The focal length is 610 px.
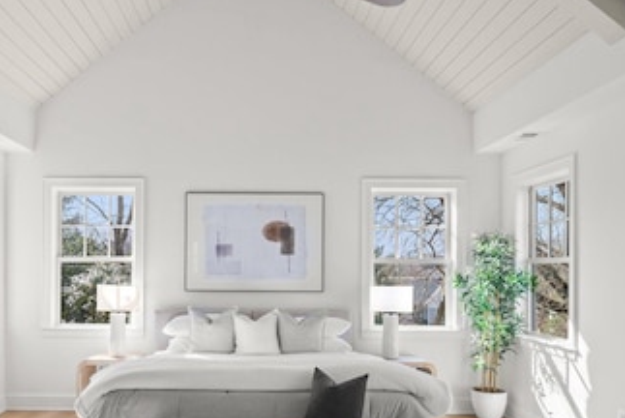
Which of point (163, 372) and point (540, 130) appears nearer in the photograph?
point (163, 372)

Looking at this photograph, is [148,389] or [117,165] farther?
[117,165]

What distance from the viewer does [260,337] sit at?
5.09 m

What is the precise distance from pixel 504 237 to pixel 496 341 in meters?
0.94

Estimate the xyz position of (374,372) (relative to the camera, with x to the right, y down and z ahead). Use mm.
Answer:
(352, 962, 3529)

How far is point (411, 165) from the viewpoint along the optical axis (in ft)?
19.7

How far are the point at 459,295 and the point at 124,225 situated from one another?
10.7 ft

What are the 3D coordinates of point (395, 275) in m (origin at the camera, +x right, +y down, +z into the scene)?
(0.79, 0.67, 6.00)

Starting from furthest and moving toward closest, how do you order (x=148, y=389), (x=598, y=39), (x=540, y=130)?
1. (x=540, y=130)
2. (x=598, y=39)
3. (x=148, y=389)

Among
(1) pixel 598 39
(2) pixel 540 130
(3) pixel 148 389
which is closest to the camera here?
(3) pixel 148 389

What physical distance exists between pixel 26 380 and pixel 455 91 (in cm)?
485

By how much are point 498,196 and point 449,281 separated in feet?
3.03

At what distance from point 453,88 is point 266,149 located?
1803 mm

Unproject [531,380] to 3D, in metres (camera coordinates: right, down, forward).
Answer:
(1.82, 1.46, 5.24)

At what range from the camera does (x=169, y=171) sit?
5.73m

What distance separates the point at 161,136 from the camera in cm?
575

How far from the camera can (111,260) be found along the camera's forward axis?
5.66 meters

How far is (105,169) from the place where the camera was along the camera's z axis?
566cm

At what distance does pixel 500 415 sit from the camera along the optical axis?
17.9ft

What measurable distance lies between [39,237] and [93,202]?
0.61 metres

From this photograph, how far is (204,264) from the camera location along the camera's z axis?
18.6ft

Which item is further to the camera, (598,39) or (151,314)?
(151,314)

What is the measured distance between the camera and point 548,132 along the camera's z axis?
520 cm
